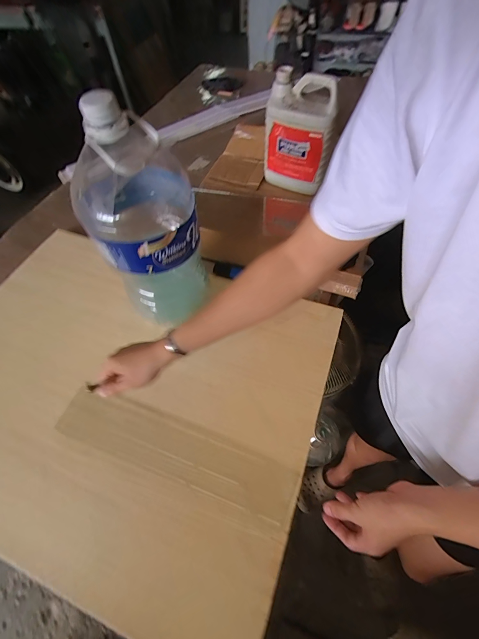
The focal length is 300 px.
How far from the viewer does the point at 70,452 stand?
0.523m

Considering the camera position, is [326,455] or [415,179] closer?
[415,179]

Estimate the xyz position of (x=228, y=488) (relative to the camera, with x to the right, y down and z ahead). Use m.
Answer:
(-0.017, 0.280, 0.490)

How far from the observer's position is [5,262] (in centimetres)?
79.3

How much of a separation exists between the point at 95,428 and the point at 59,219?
663 mm

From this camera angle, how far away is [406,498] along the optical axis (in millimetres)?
357

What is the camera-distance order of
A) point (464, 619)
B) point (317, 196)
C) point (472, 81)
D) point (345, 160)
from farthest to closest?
1. point (464, 619)
2. point (317, 196)
3. point (345, 160)
4. point (472, 81)

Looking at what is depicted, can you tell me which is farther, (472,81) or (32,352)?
(32,352)

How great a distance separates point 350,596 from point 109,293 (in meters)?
1.198

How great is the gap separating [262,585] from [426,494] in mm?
260

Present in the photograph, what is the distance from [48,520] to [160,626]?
0.236 meters

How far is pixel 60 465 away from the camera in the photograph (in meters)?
0.523

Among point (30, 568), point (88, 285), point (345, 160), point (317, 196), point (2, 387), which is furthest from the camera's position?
point (88, 285)

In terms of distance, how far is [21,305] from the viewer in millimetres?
672

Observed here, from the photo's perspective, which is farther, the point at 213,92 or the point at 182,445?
the point at 213,92

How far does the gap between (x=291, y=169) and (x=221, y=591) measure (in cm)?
88.6

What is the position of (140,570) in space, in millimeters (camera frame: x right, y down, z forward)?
(-142, 362, 427)

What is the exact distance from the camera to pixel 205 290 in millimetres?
593

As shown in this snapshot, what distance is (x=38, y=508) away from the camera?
0.492 m

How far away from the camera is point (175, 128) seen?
1.031 metres

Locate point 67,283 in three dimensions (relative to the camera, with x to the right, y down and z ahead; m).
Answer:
(-0.429, -0.090, 0.738)

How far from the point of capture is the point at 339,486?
3.480ft

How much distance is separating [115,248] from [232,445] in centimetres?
37.6
